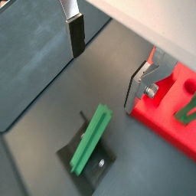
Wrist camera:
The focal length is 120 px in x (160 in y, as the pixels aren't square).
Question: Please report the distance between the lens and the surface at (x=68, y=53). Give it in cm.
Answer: ~42.9 cm

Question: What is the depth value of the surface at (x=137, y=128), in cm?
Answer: ~34.5 cm

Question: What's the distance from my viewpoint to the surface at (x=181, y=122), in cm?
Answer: ~28.8 cm

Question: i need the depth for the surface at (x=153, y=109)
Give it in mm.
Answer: ~306 mm

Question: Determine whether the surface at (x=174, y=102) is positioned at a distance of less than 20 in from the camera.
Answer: yes

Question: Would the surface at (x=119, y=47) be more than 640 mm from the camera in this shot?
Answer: no

